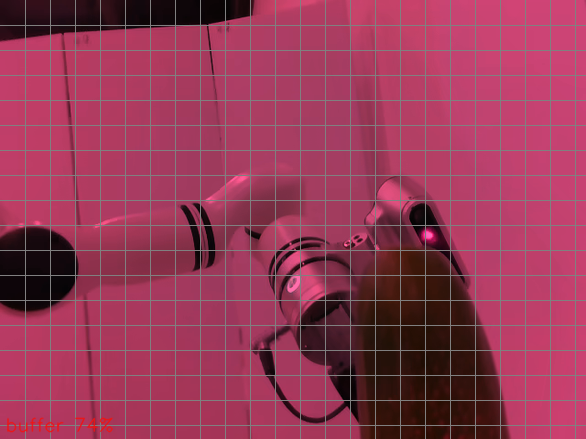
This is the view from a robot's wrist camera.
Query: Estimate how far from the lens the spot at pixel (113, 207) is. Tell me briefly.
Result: Roughly 1.43 m.
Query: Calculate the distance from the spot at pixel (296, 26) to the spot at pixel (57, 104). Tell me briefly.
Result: 0.65 m or so.
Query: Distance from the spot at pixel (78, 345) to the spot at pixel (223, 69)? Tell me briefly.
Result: Just about 0.81 m.
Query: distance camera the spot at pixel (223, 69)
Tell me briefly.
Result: Depth: 1.48 m.
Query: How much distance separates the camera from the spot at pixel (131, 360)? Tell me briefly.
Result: 1.41 m, roughly.
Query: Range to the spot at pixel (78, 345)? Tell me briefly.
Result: 1.41 m.
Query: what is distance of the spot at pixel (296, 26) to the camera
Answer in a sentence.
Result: The camera is 1.47 m from the spot at pixel (296, 26).
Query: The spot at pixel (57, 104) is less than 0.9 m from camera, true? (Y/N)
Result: N.
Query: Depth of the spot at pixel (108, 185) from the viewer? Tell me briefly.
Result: Roughly 1.43 m.
